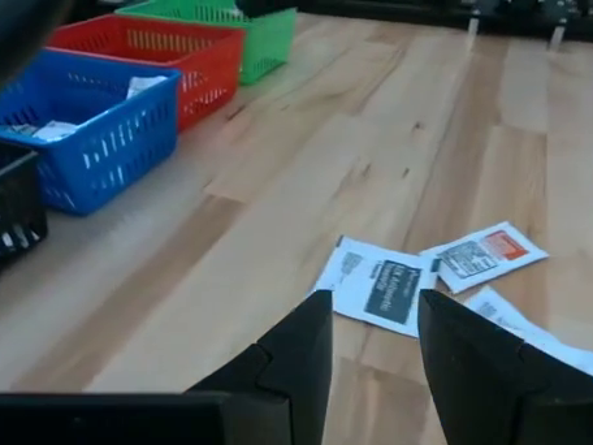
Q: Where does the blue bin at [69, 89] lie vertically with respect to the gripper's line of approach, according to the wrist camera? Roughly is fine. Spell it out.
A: Five centimetres up
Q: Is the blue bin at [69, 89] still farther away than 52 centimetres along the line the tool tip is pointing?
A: No
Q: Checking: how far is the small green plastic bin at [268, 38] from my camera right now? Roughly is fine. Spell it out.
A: Forty-one centimetres
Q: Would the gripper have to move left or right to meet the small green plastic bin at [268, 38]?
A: Left
